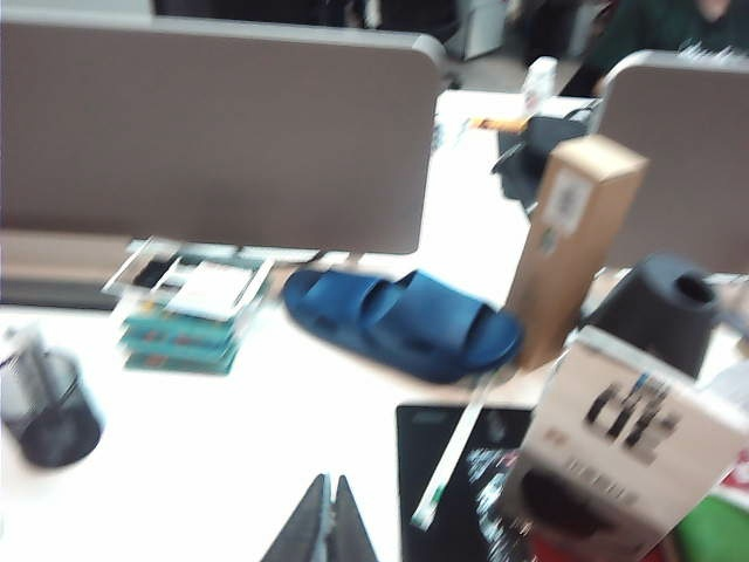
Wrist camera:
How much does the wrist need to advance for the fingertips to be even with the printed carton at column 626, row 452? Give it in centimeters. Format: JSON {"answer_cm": 21.0}
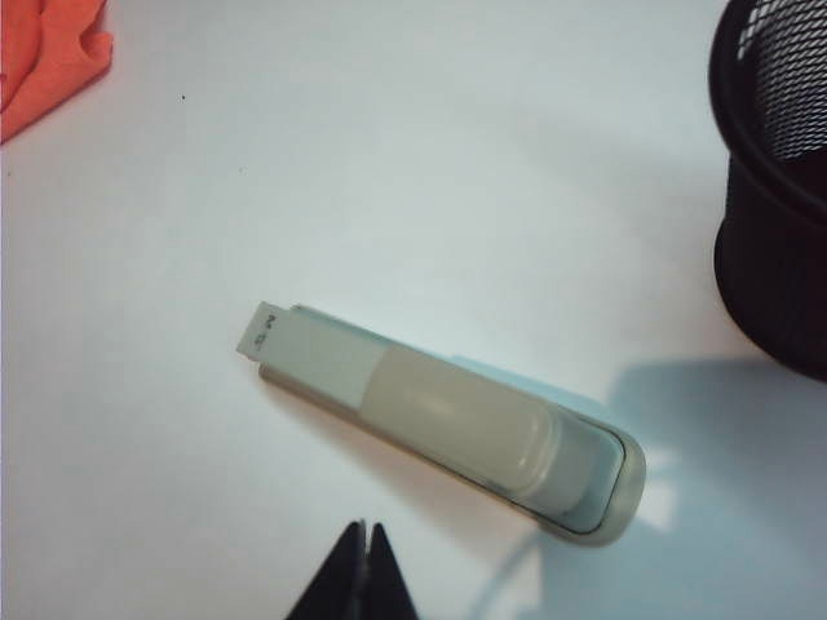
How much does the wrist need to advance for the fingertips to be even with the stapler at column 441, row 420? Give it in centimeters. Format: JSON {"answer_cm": 6.4}
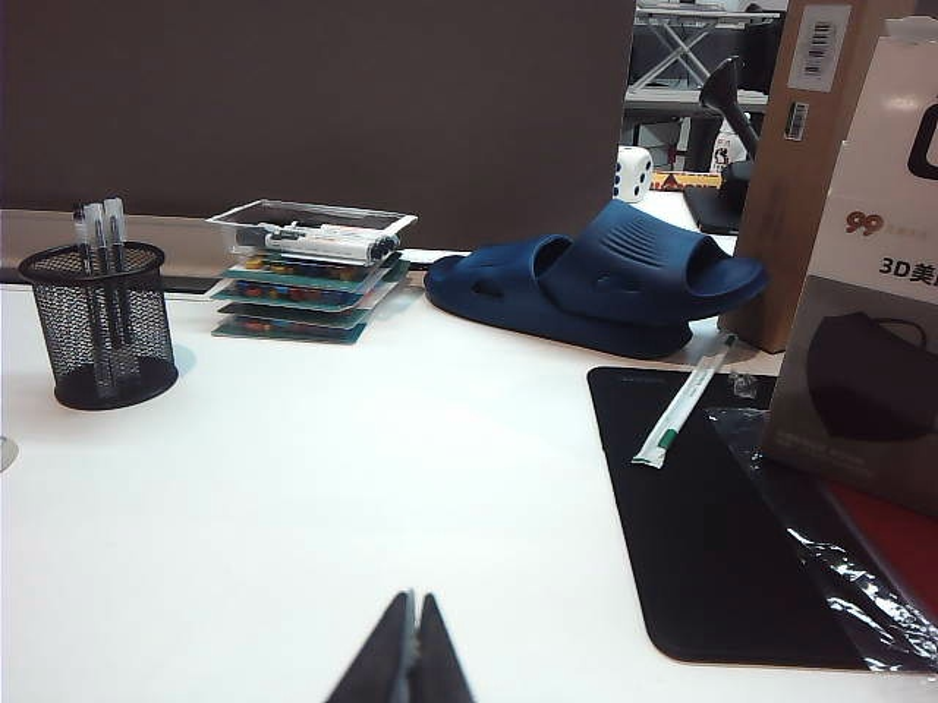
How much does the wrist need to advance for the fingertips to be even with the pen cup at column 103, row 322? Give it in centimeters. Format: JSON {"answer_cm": 33.3}
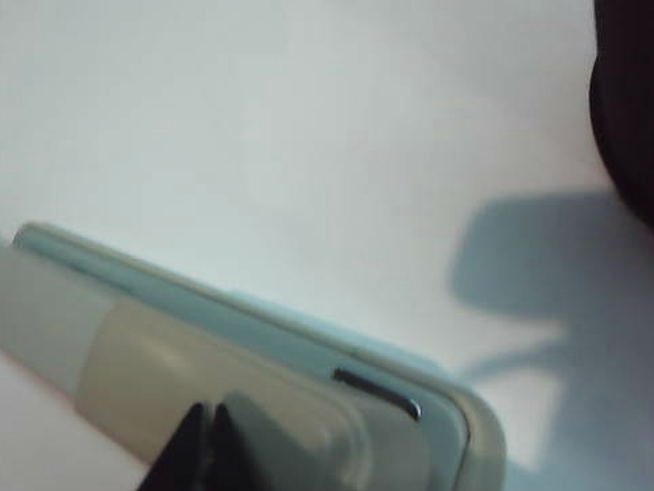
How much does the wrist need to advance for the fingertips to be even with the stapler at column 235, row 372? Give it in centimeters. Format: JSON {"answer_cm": 1.1}
